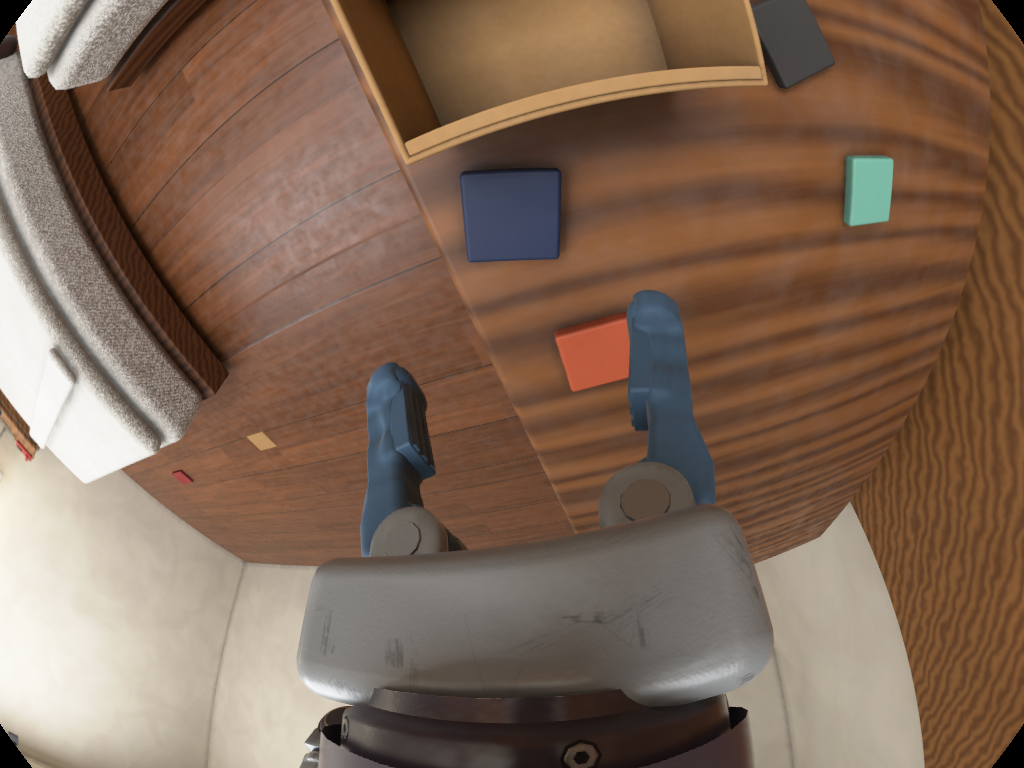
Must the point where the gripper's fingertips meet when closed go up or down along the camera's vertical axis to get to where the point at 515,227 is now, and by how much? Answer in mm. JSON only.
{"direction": "up", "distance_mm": 88}

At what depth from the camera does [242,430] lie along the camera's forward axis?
4.957 feet

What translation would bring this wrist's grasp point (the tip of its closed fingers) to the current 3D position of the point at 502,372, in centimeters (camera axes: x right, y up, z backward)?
(-1.0, -0.1, -19.5)

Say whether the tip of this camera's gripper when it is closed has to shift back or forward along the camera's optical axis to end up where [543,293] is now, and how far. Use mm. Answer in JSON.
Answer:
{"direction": "forward", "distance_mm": 144}

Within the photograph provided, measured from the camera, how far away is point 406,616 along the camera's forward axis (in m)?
0.04

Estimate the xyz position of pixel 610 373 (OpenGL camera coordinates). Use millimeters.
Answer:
(83, 9, -305)

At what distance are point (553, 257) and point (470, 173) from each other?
78mm

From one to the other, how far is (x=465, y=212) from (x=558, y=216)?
0.191 ft

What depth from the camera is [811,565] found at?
1.03 meters

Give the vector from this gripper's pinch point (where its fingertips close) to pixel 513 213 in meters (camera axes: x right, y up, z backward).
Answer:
(-0.001, 0.095, -0.091)

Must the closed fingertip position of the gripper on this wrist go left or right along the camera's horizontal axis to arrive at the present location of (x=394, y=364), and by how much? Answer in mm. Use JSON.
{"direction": "left", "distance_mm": 41}

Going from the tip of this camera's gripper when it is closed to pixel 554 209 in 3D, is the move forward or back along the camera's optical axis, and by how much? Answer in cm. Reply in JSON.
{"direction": "forward", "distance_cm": 9.0}

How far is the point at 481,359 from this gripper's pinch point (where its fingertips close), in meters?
1.14

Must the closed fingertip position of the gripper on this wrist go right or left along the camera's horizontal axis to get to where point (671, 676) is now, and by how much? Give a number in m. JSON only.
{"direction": "right", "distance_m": 0.016}

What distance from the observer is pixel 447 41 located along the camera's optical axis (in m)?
0.14

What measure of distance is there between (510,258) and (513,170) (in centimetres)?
5.9

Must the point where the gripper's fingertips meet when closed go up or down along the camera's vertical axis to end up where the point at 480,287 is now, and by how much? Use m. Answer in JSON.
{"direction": "up", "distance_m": 0.059}

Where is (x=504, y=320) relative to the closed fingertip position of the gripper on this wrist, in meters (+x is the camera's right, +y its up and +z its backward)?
(-0.008, 0.038, -0.159)

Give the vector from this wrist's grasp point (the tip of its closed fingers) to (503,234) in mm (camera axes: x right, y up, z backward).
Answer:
(-7, 85, -101)

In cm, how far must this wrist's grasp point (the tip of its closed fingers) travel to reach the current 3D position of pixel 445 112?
16.4
